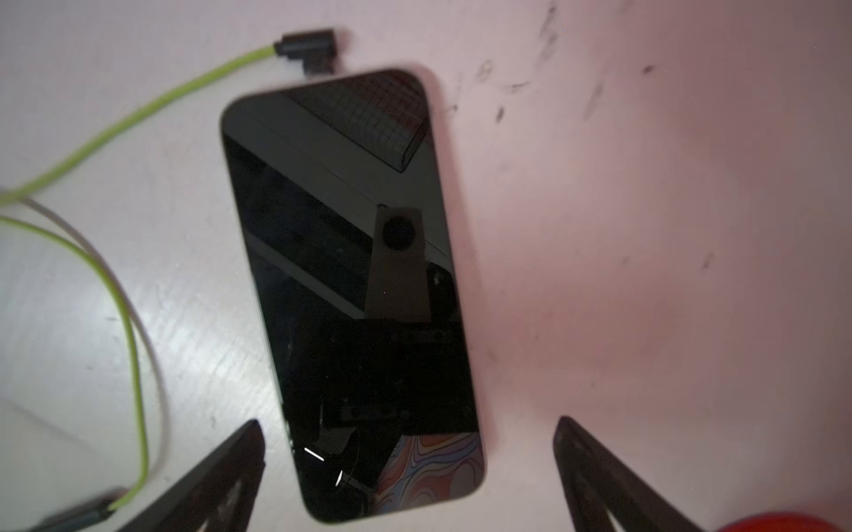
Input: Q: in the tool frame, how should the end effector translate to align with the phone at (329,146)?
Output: 0.030 m to the left, 0.076 m up
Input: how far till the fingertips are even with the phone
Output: ~0.048 m
